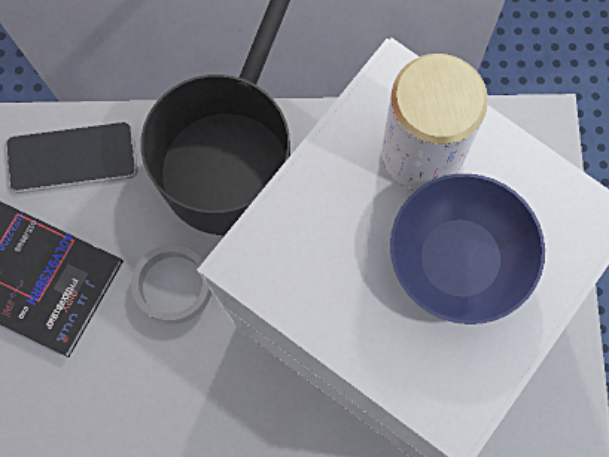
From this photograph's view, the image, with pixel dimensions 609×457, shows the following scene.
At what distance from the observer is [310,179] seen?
2.213 feet

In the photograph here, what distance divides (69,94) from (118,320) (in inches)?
38.31

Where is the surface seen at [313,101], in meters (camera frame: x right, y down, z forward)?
(0.013, -0.163, 1.008)

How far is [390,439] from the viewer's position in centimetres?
86.8

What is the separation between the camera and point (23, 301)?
3.030 feet

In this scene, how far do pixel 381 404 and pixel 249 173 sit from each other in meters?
0.442

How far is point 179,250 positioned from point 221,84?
0.672 feet

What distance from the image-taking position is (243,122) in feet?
3.270

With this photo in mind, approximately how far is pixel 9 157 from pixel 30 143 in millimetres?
30

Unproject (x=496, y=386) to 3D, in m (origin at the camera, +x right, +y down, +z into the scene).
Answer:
(0.162, 0.133, 0.614)

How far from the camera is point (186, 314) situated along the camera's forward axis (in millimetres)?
902

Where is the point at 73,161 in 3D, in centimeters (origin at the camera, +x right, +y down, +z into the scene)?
(-28.6, -8.1, 98.2)

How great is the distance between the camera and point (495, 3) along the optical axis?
143.3 cm

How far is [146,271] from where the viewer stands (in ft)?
3.085

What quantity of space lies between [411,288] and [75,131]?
0.558 m

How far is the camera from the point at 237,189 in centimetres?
96.9

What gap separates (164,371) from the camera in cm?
90.7
